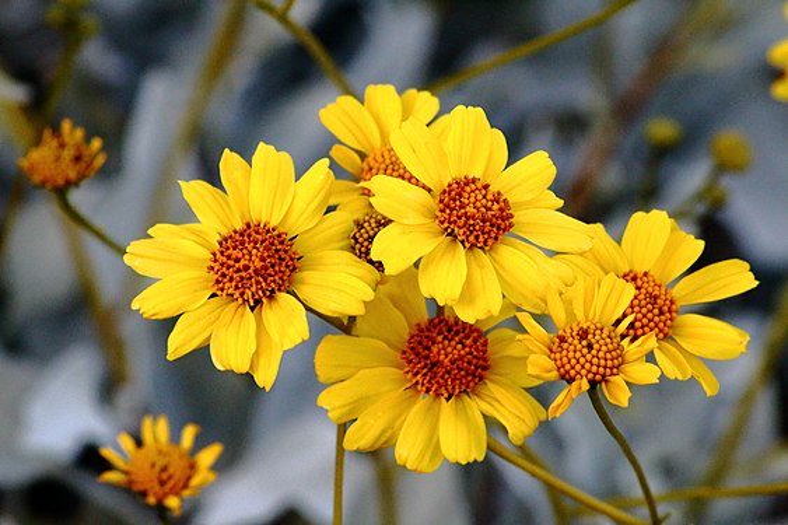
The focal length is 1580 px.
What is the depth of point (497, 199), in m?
0.21
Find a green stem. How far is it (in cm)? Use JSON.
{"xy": [86, 223], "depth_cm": 24.1}
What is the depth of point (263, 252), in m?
0.21
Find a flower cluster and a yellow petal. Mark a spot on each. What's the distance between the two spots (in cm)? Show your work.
Flower cluster: at (433, 282), depth ≈ 20.1 cm
Yellow petal: at (270, 184), depth ≈ 21.1 cm
Gap across the image ≈ 2.5 cm
Depth gap = 21.1 - 20.1 = 1.0 cm
Straight-line distance = sqrt(gap across the image^2 + depth gap^2) = sqrt(2.5^2 + 1.0^2) = 2.7 cm
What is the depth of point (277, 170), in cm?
20.9
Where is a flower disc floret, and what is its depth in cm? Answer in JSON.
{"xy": [254, 263], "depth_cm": 20.4}
